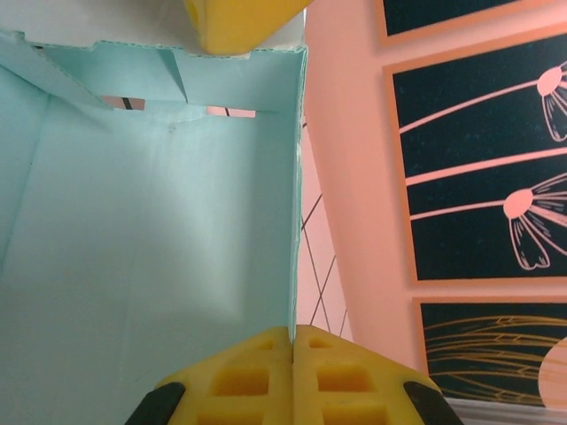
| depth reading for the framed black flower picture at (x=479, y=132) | 432 millimetres |
